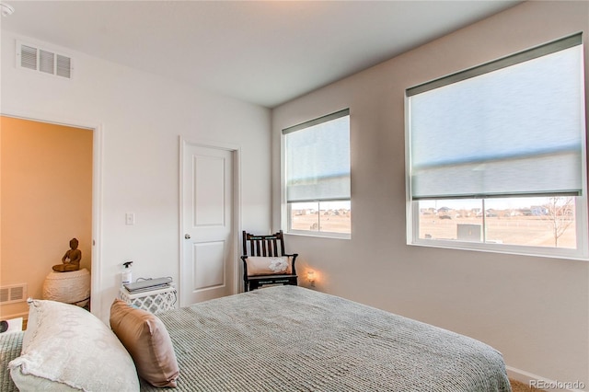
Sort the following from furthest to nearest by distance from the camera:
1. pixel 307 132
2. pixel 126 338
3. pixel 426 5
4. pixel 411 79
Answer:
1. pixel 307 132
2. pixel 411 79
3. pixel 426 5
4. pixel 126 338

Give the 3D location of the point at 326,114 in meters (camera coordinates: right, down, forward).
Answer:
(0.39, -0.99, 3.52)

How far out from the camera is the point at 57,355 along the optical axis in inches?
31.3

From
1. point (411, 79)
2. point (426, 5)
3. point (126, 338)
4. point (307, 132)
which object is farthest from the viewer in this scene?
point (307, 132)

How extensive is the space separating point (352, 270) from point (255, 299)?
146 centimetres

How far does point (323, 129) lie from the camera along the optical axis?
360 cm

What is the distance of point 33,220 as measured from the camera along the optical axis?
11.2 ft

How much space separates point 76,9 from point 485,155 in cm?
325

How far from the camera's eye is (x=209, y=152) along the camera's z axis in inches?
145

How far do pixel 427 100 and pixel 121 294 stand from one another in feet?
11.1

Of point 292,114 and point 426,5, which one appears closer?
point 426,5

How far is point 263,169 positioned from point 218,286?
1.68m

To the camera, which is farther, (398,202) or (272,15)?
(398,202)

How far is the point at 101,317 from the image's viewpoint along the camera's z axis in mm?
2746

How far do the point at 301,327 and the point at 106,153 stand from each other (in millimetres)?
2511

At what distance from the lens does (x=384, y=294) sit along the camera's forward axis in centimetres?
286

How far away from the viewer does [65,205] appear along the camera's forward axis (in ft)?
11.9

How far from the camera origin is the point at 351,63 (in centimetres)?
295

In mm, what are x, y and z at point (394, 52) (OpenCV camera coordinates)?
(941, -1348, 2736)

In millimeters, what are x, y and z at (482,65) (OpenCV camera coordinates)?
(1480, -1024, 2285)

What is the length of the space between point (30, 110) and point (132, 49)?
0.98 m

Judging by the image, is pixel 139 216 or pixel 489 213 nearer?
pixel 489 213

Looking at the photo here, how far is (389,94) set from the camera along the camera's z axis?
9.39 feet
